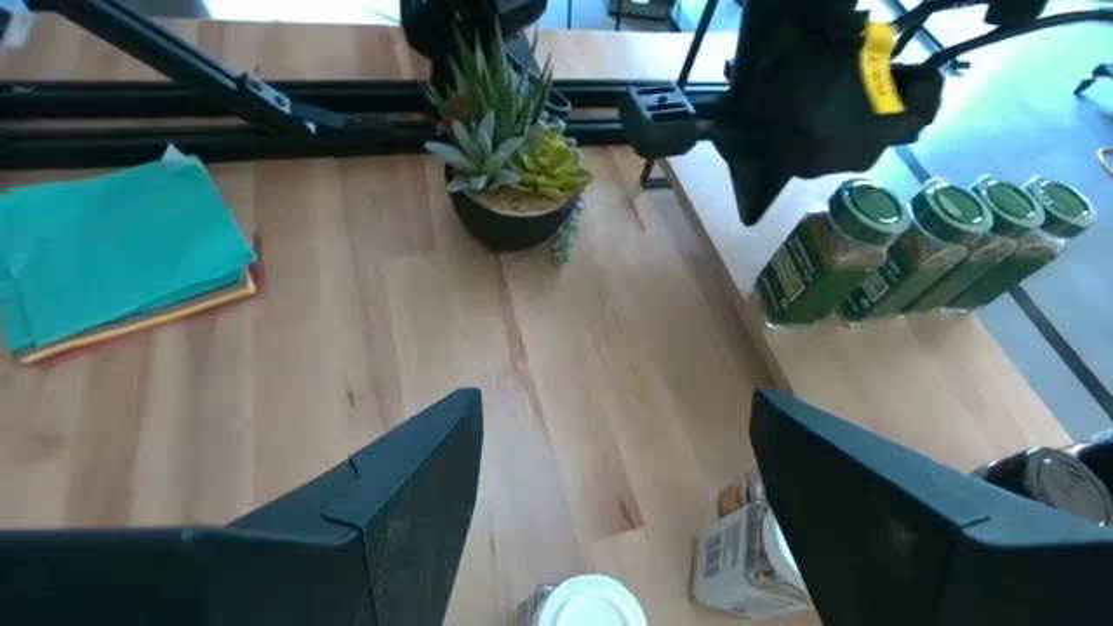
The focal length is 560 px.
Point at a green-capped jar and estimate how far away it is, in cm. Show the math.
Position in the image: (828, 254)
Edges: (765, 315), (891, 193)
Size in the image = sqrt((891 - 765)**2 + (315 - 193)**2) = 175 px
Physical size ~ 11.1 cm
Distance from the camera = focal length * physical size / size in the image = 560 * 11.1 / 175 = 35.5 cm
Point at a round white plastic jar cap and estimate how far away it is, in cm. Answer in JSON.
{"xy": [588, 600], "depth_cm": 22.0}
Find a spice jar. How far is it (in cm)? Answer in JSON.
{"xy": [1068, 211], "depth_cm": 35.2}
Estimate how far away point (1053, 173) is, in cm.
222.5
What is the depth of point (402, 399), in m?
0.361
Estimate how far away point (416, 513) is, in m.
0.072
